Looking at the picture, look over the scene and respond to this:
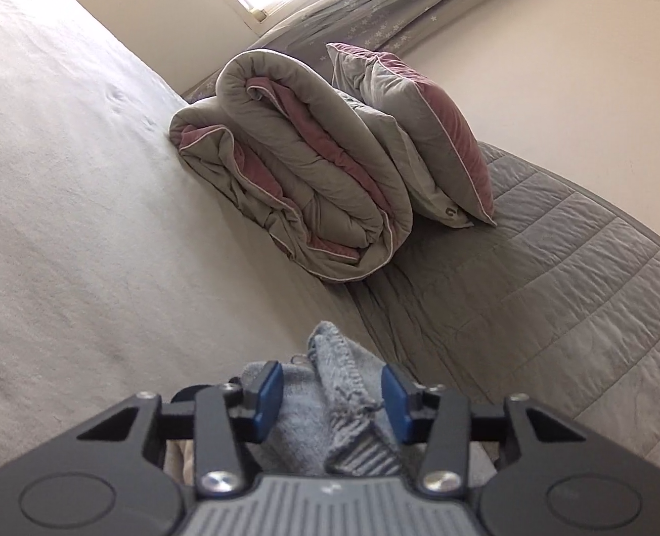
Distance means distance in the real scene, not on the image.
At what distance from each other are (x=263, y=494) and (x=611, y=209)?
0.97 metres

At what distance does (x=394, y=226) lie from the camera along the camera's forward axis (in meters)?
0.77

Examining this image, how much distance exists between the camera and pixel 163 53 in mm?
1649

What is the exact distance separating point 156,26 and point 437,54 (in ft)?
5.07

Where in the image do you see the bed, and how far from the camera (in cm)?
(58,240), 19.5 cm

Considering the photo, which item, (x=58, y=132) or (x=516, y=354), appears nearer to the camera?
(x=58, y=132)

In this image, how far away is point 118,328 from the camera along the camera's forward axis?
0.20 meters

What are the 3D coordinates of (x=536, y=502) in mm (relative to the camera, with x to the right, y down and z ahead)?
(36, 41, 49)

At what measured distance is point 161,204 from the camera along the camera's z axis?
14.69 inches

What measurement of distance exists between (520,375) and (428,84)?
54.9 centimetres

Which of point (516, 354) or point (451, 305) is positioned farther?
point (451, 305)

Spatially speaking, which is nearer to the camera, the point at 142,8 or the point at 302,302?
the point at 302,302

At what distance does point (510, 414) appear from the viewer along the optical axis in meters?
0.08

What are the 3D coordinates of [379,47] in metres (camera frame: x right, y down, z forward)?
(0.290, -1.315, 1.964)

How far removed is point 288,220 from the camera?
0.68 metres

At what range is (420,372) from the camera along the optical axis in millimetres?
647

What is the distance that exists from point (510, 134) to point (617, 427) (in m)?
1.01

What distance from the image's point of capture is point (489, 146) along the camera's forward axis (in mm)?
1085
